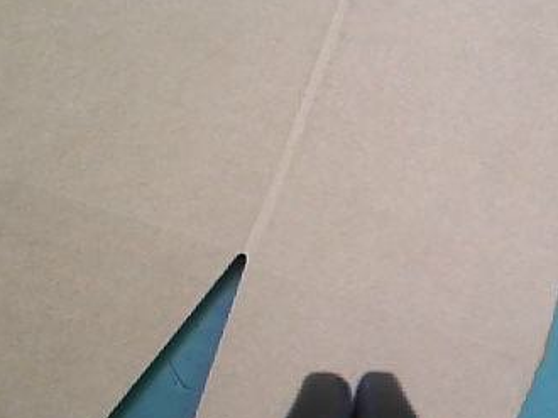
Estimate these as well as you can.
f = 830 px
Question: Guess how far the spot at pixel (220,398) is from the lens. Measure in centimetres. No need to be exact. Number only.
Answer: 26

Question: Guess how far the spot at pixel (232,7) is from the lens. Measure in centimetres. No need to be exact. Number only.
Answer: 30

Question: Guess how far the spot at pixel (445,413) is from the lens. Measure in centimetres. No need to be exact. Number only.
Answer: 26

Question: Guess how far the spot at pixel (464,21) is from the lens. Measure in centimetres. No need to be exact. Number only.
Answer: 30

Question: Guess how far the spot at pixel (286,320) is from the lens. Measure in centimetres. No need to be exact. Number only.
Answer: 27

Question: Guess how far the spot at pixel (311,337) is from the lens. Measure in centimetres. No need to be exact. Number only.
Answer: 27

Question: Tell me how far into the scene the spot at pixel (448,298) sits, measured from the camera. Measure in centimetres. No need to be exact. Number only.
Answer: 27

